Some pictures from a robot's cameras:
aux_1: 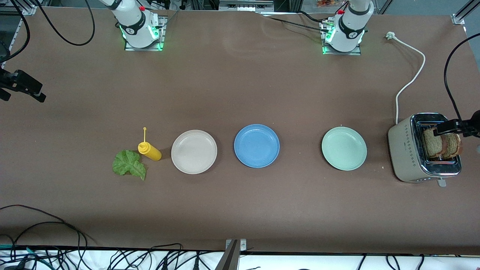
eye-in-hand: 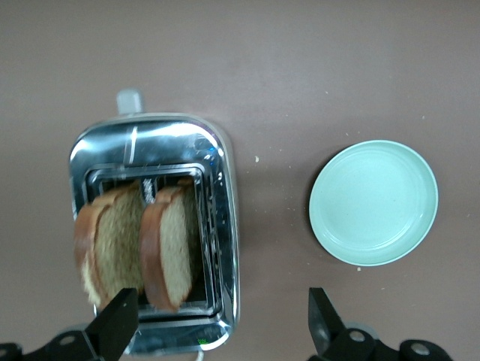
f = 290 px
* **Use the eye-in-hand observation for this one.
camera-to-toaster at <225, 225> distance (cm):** 28.1
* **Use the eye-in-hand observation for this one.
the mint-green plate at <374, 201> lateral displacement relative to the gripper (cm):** 22.0 to the right
